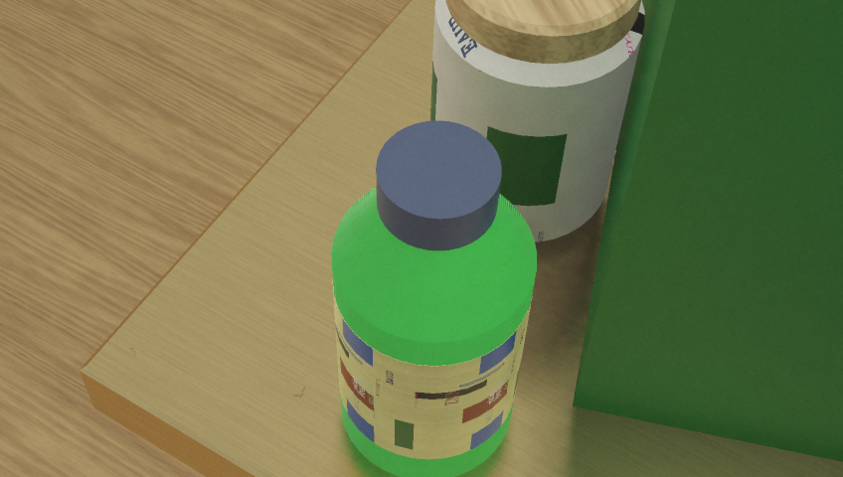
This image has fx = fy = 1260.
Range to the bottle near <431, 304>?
About 30.9 centimetres.
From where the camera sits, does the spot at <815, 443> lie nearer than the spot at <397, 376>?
No.
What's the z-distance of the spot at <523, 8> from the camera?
About 35.1 centimetres.
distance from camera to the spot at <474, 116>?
About 38.1 centimetres.
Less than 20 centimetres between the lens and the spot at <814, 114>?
No.
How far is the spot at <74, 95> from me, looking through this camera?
About 167.7 centimetres.
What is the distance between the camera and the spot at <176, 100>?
About 167.6 centimetres.
